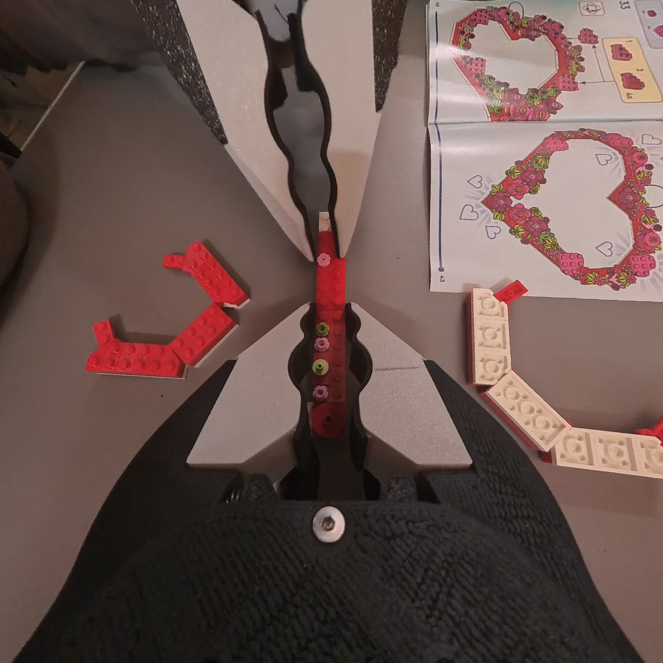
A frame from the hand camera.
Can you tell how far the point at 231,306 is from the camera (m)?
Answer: Its depth is about 0.158 m.
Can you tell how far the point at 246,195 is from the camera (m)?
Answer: Its depth is about 0.184 m.
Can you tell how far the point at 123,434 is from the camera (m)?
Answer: Its depth is about 0.145 m.
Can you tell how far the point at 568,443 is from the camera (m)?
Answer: Its depth is about 0.118 m.
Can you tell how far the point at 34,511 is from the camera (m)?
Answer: Its depth is about 0.137 m.
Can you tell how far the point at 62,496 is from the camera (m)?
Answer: Its depth is about 0.138 m.
